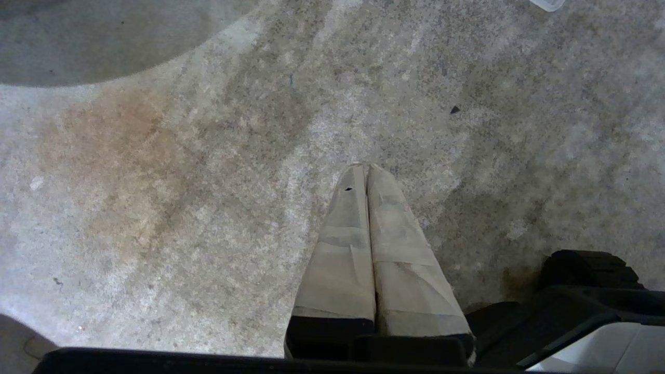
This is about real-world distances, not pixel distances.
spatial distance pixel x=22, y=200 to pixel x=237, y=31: 45.5 cm
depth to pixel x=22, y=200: 55.4 cm
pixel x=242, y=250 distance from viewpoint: 54.5 cm
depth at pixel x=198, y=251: 54.9 cm
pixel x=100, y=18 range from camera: 50.8 cm
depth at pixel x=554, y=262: 48.9 cm
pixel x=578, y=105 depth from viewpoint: 49.0 cm
